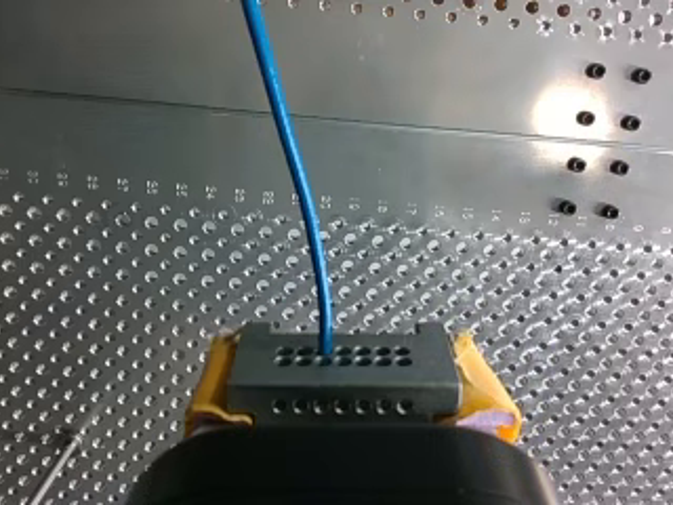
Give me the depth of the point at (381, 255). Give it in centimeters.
45.1cm.
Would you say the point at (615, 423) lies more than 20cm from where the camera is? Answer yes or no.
Yes.
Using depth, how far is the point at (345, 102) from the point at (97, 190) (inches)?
7.1in.
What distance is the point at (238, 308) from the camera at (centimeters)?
46.1cm.
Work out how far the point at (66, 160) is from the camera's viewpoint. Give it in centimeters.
42.9cm.
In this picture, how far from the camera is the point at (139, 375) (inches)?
18.7in.
